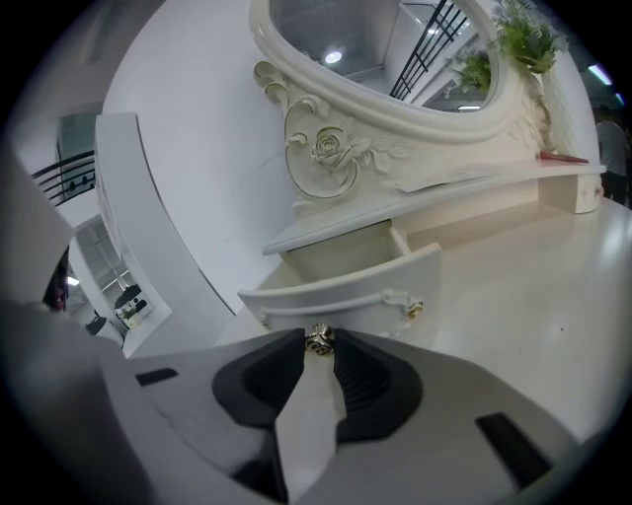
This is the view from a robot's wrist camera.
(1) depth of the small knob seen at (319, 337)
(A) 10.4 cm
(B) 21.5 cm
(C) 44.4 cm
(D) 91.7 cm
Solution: (A)
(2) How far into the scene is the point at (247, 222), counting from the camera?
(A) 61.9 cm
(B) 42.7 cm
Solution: (B)
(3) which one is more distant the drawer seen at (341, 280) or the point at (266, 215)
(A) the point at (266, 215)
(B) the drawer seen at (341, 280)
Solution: (A)
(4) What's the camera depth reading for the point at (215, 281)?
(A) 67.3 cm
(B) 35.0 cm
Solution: (A)
